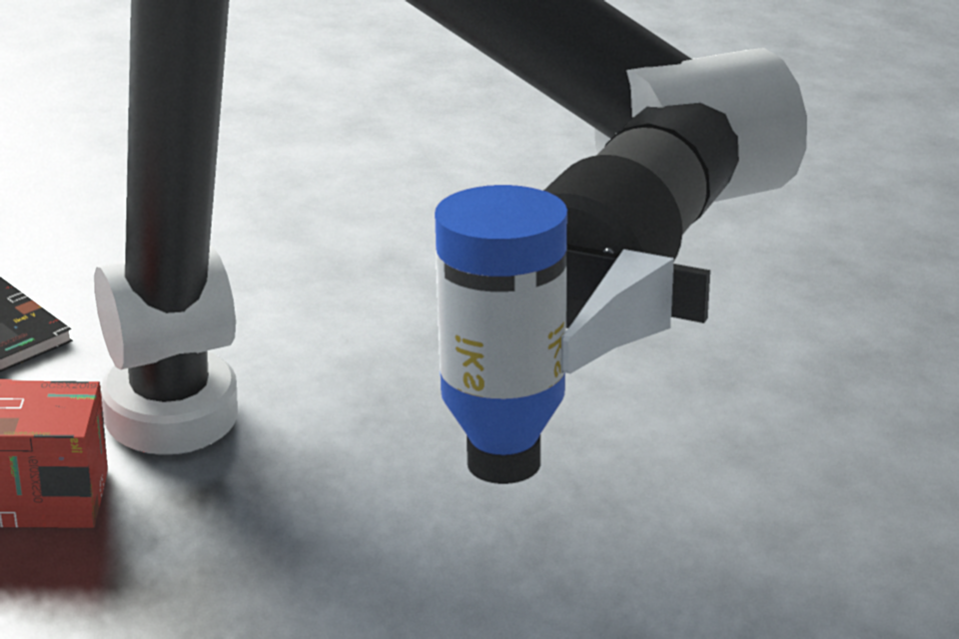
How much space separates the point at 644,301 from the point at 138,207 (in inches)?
18.82

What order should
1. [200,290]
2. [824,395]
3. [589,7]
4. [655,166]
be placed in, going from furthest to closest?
[824,395] > [200,290] > [589,7] > [655,166]

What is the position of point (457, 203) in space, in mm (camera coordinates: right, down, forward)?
(-8, -44, 590)

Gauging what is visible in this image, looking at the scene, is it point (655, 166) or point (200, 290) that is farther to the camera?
point (200, 290)

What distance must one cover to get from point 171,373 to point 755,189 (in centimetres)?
48.5

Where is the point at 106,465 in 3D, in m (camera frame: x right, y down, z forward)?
(-0.263, 0.103, 1.101)

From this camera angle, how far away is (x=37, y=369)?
1.207 meters

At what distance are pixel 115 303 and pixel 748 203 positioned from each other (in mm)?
675

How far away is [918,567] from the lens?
1.070 meters

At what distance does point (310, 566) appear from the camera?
103.8cm

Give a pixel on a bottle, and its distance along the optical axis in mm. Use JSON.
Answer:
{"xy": [501, 321], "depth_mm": 577}

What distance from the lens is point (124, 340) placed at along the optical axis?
1.067m

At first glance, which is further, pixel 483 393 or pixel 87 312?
pixel 87 312

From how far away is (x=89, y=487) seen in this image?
103.8 cm

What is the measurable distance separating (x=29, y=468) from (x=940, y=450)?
26.09 inches

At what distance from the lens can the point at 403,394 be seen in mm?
1206

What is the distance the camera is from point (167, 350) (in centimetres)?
109.1

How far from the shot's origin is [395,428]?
3.835ft
